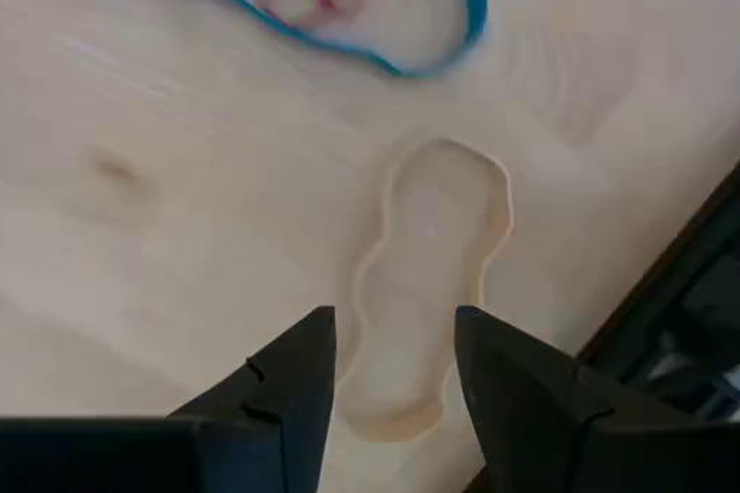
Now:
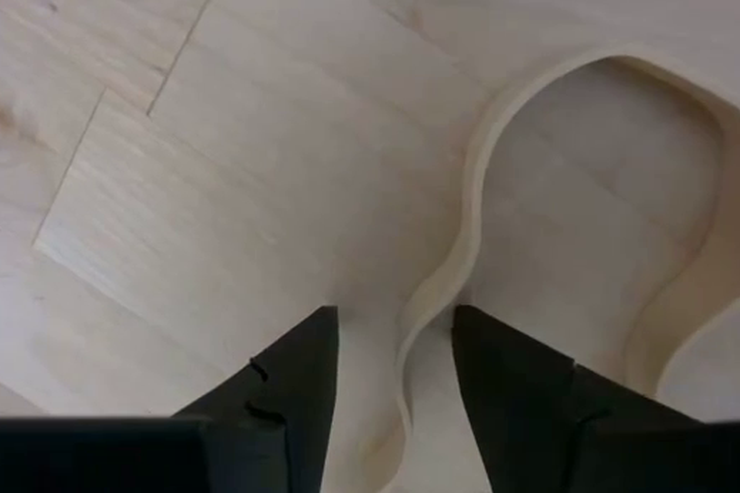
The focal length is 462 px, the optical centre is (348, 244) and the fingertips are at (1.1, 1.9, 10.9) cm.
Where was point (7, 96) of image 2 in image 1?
[129, 162]
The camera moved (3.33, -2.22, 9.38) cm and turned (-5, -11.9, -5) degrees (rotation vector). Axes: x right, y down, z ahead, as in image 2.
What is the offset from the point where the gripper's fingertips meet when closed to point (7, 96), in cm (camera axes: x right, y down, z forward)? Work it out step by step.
Same point in image 1: (129, 162)
Lens distortion: small
With the camera's turn undone = (129, 162) rotated by (5, 11.9, 5) degrees = (243, 113)
Parallax in x = 243 - 7 = 236 px
Pixels from centre = 243 - 348 = -105 px
Depth = (focal length * move right - pixels from centre * move ahead) / parallax = (462 * 3.33 - (-105) * 9.38) / 236 = (1538.46 - (-984.9)) / 236 = 2523.36 / 236 = 10.7 cm
Right of the camera = (x - centre x) * depth / focal length = (7 - 348) * 10.7 / 462 = -7.9 cm
Down from the camera = (y - centre y) * depth / focal length = (96 - 244) * 10.7 / 462 = -3.4 cm
Offset = (right, down, depth) - fingertips = (-7.9, -3.4, 10.7) - (1.1, 1.9, 10.9) = (-9.0, -5.3, -0.2) cm
Between the fingers? no
